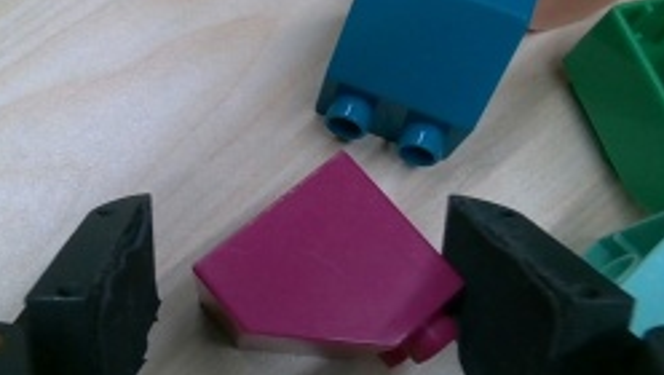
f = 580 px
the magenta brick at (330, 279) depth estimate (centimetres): 8.5
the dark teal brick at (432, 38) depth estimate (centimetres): 11.5
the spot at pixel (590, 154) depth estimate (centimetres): 14.1
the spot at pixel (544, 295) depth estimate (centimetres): 7.0
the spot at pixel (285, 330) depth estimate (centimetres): 8.1
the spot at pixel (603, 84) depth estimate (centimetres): 13.3
